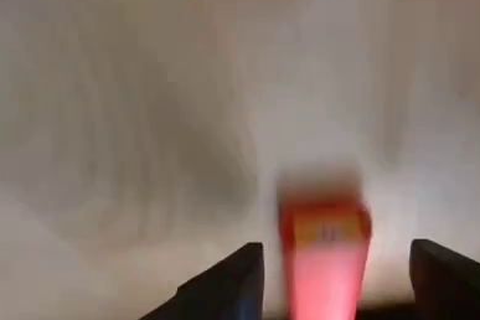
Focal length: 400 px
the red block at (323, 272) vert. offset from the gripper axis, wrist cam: 0.6 cm down
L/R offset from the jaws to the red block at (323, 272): 0.4 cm left
